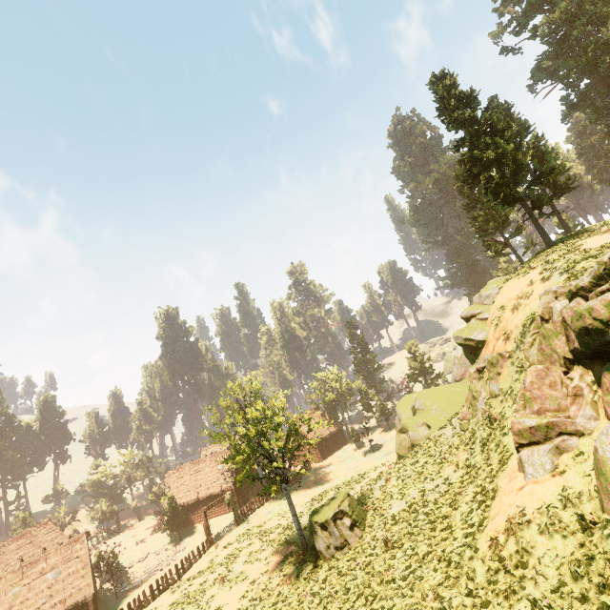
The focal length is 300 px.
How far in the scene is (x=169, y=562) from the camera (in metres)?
36.8

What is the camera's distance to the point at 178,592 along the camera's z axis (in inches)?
989

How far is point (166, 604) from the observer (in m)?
23.8

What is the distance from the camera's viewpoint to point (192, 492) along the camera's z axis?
45.7 m

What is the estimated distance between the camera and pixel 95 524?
7125cm

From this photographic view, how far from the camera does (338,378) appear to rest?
196 feet

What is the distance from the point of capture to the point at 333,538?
707 inches

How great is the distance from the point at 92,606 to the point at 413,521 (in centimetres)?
3218

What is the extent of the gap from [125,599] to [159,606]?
44.8ft

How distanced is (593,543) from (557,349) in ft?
25.4

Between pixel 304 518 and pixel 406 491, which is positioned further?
pixel 304 518

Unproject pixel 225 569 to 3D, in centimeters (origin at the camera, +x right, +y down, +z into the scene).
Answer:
(-654, 2172, 2505)

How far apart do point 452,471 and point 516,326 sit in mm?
9074

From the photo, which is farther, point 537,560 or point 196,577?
point 196,577

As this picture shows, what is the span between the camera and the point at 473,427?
739 inches

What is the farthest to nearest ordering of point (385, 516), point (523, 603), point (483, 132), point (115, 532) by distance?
point (115, 532) → point (483, 132) → point (385, 516) → point (523, 603)

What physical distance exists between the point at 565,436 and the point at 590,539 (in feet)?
12.6

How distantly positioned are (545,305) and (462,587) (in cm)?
1200

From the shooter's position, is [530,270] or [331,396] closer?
[530,270]

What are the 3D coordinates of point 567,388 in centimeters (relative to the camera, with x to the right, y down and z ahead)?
(1047, 333, 1216)

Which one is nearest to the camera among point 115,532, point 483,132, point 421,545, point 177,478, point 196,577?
point 421,545

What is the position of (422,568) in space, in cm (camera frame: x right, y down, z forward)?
(483, 1082, 1252)

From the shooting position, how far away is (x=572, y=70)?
34.3 meters
